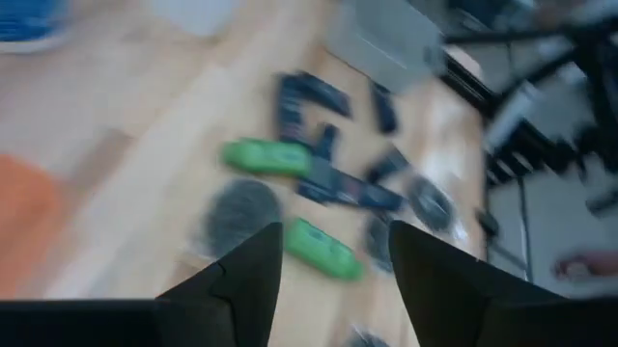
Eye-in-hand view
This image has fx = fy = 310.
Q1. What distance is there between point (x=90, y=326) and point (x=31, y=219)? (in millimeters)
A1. 287 mm

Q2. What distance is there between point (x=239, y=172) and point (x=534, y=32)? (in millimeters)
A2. 569 mm

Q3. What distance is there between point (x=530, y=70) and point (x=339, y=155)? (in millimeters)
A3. 461 mm

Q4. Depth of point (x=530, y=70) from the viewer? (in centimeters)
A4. 60.4 cm

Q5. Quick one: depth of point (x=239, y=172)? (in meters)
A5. 0.350 m

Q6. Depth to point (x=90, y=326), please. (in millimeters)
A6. 35 mm

